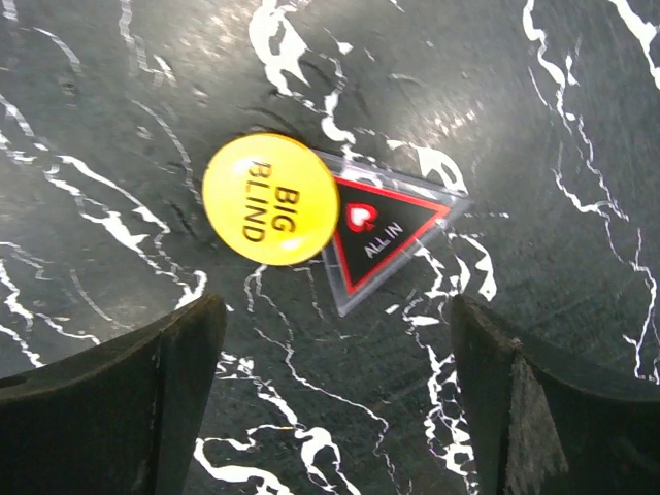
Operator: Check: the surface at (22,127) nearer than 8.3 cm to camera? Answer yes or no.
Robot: No.
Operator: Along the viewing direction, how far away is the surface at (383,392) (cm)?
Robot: Approximately 21.9 cm.
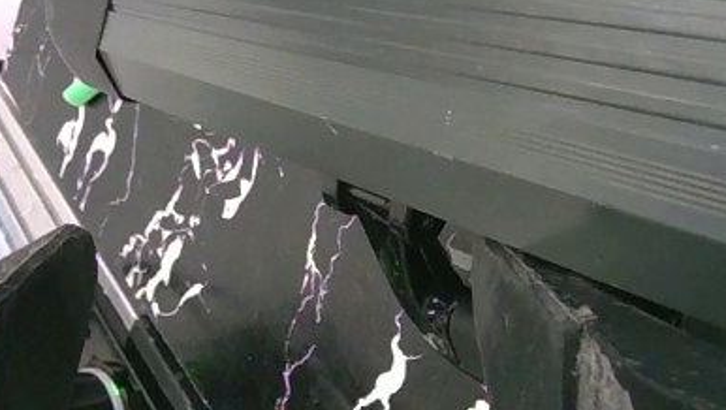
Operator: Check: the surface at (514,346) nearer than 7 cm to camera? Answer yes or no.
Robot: No.
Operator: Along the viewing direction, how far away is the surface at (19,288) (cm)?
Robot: Approximately 11.1 cm.
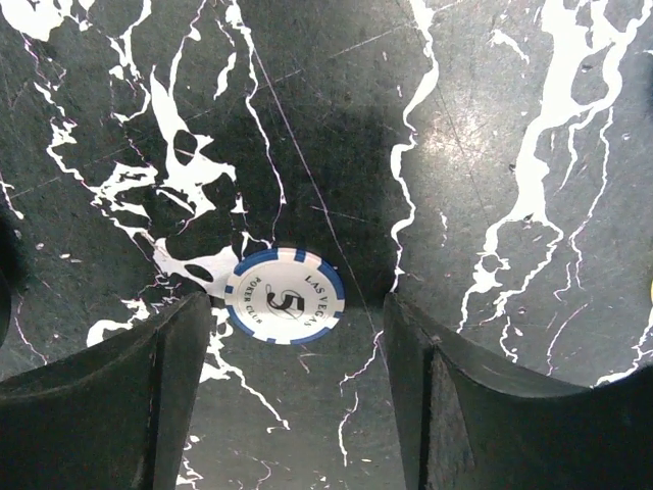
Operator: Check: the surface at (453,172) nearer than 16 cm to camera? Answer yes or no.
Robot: Yes.
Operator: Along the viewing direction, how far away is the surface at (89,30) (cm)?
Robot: Approximately 10.4 cm.
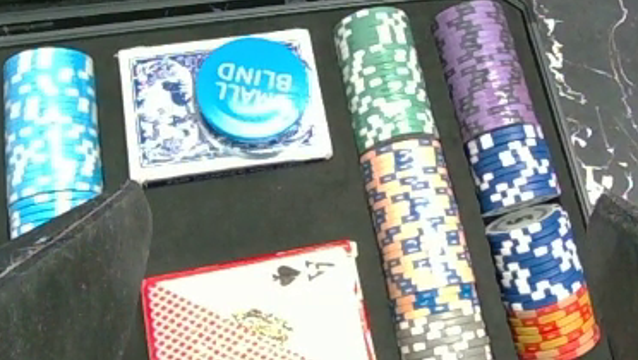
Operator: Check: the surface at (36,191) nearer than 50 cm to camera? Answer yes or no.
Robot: Yes.
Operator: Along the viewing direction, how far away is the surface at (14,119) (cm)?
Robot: Approximately 32.7 cm.
